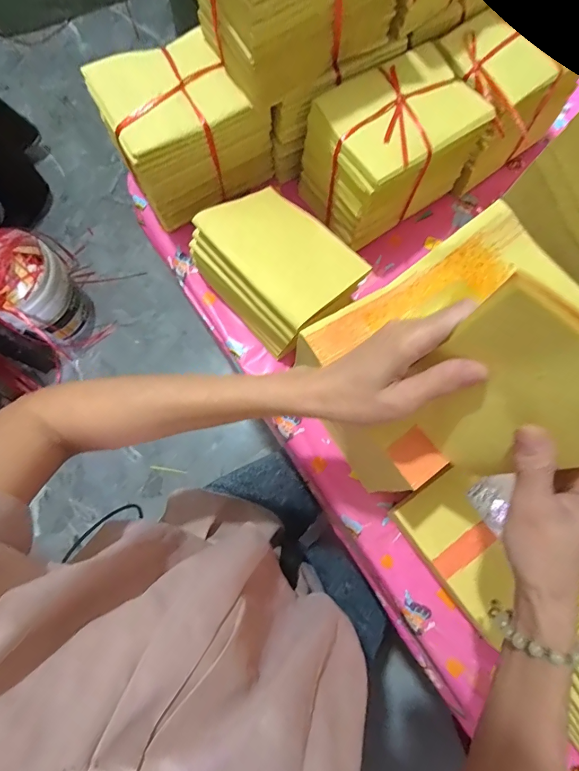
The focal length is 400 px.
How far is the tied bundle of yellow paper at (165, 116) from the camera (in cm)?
47.9
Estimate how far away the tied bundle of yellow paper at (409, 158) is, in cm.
47.9
